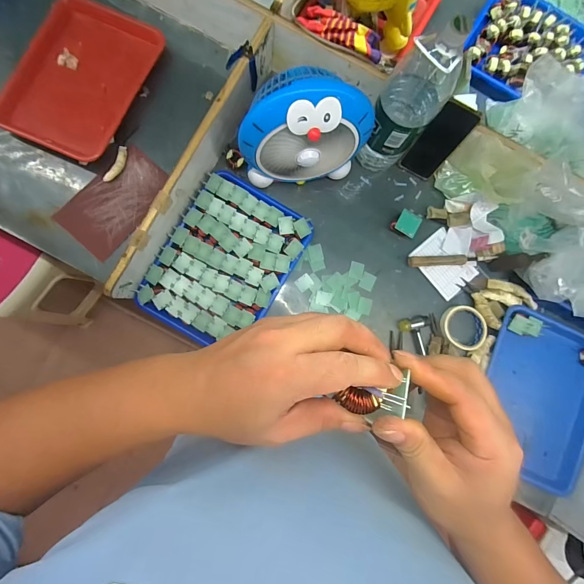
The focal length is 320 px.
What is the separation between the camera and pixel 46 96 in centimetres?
69.1

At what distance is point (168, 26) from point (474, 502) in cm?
98.7

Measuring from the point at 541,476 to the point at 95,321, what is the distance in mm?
1556

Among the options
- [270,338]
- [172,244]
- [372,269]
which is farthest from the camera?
[372,269]

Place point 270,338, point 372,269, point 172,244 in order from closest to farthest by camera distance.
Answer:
point 270,338
point 172,244
point 372,269

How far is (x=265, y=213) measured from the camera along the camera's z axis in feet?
2.18

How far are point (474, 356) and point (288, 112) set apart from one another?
0.62 m

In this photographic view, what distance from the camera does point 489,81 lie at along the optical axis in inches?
29.32

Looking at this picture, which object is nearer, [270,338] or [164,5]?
[270,338]

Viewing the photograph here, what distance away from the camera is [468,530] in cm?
23.0

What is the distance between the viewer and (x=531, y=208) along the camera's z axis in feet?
2.17

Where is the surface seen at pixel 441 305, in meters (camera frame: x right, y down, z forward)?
(0.326, 0.028, 0.725)

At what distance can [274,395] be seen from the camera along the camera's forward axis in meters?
0.20

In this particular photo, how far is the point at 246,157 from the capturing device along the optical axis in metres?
0.58

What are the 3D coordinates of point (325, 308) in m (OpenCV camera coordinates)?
(0.070, 0.035, 0.704)

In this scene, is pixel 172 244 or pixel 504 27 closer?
pixel 172 244

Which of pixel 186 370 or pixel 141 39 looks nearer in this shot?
pixel 186 370

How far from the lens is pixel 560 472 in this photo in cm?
72.4

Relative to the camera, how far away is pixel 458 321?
731 mm

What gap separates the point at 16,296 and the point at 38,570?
1064mm

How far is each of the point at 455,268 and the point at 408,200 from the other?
0.18 meters

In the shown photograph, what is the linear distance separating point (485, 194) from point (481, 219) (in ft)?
0.26

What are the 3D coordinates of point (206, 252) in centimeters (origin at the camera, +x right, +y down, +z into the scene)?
(-17.4, -8.0, 64.7)
